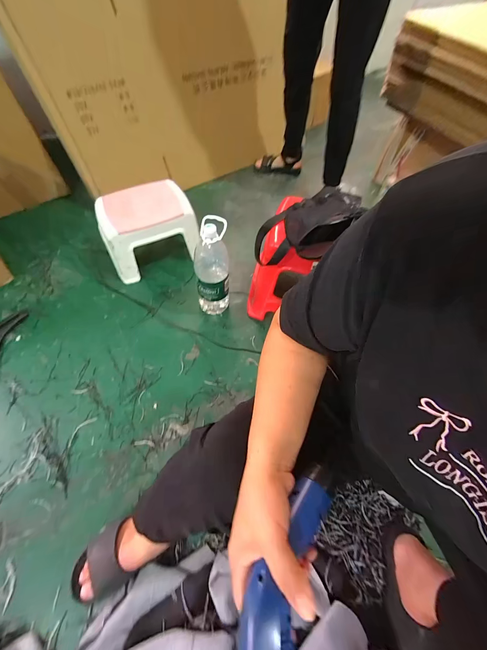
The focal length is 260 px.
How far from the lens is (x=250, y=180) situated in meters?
1.232

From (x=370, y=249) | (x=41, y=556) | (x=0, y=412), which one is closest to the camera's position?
(x=370, y=249)

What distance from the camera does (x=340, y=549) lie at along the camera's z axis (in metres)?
0.577

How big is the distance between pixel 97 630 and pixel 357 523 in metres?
0.559

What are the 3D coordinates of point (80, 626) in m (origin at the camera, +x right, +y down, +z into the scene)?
(-0.324, 0.598, 0.524)

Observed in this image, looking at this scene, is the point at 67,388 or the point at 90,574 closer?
the point at 90,574

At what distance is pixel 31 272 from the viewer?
0.924 metres

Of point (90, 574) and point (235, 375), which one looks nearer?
point (90, 574)

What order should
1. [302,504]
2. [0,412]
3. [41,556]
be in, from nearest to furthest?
[302,504], [41,556], [0,412]

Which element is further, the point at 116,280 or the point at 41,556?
the point at 116,280

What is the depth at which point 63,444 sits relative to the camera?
684 mm

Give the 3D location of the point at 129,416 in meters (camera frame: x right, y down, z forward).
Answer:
(-0.315, 0.252, 0.725)

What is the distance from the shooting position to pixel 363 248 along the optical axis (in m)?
0.199

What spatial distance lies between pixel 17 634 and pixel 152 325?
71.3 cm

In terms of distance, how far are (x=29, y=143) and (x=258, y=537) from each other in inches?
53.54

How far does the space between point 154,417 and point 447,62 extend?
4.182ft

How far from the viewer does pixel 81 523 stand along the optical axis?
2.015ft

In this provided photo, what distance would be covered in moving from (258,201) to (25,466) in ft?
3.957

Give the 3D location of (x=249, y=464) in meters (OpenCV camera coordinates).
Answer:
(0.007, 0.144, 0.272)

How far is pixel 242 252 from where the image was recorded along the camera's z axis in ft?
3.329

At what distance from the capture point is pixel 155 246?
92.2cm

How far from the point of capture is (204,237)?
2.177 ft

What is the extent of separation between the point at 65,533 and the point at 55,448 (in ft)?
0.633
